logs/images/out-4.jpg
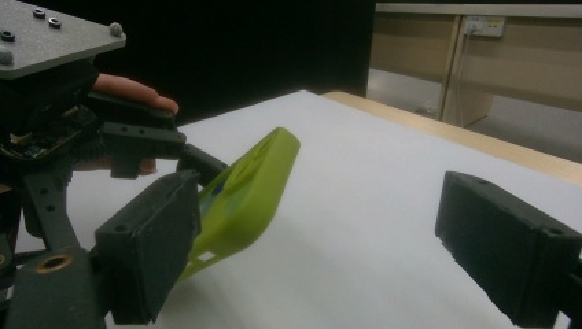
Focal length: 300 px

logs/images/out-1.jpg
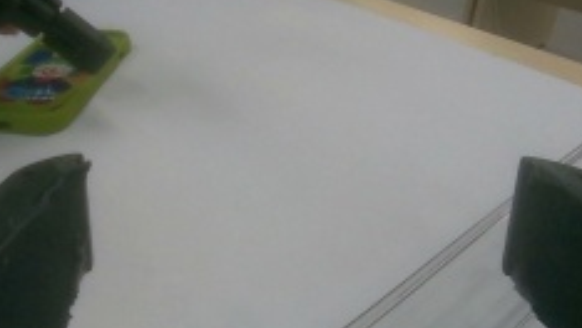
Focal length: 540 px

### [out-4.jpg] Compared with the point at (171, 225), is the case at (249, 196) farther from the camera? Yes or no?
Yes.

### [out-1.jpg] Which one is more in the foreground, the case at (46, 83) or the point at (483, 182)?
The point at (483, 182).

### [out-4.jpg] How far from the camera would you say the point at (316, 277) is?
242 millimetres.

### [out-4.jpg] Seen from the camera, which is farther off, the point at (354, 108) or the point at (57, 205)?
The point at (354, 108).

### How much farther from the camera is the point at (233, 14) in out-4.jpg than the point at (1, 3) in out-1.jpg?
713 millimetres.

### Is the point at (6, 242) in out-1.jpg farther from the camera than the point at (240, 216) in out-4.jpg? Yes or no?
No.

